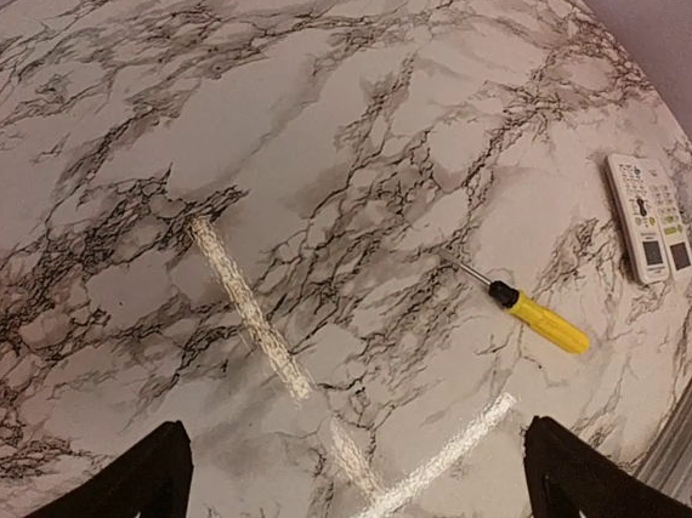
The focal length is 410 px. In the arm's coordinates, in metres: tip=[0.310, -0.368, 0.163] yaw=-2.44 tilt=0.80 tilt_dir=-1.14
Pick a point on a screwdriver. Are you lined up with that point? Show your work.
Screwdriver: at (549, 324)
Going straight down, the gripper lands at: (295, 406)
Gap right in the image ~ 0.181 m
Gap up in the image ~ 0.047 m
Image right, in the arm's axes = (cos(yaw), sin(yaw)) = (cos(-2.44), sin(-2.44)) = (-0.764, -0.645)
Image up, in the arm's axes = (-sin(yaw), cos(yaw)) = (0.645, -0.764)
Move = gap right * image right + gap up * image up = 0.181 * (-0.764, -0.645) + 0.047 * (0.645, -0.764) = (-0.108, -0.153) m
New position = tip + move = (0.310, -0.368) + (-0.108, -0.153) = (0.202, -0.521) m
Distance to move = sqrt((-0.108)**2 + (-0.153)**2) = 0.187 m
Lined up (within 0.02 m)? 0.187 >= 0.02, so no
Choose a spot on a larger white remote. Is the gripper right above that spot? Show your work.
Larger white remote: at (654, 233)
Going straight down, the gripper lands at: (295, 406)
Gap right in the image ~ 0.333 m
Gap up in the image ~ 0.124 m
Image right, in the arm's axes = (cos(yaw), sin(yaw)) = (cos(-2.44), sin(-2.44)) = (-0.764, -0.645)
Image up, in the arm's axes = (-sin(yaw), cos(yaw)) = (0.645, -0.764)
Move = gap right * image right + gap up * image up = 0.333 * (-0.764, -0.645) + 0.124 * (0.645, -0.764) = (-0.174, -0.310) m
New position = tip + move = (0.310, -0.368) + (-0.174, -0.310) = (0.136, -0.678) m
Distance to move = sqrt((-0.174)**2 + (-0.310)**2) = 0.355 m
Lined up (within 0.02 m)? 0.355 >= 0.02, so no
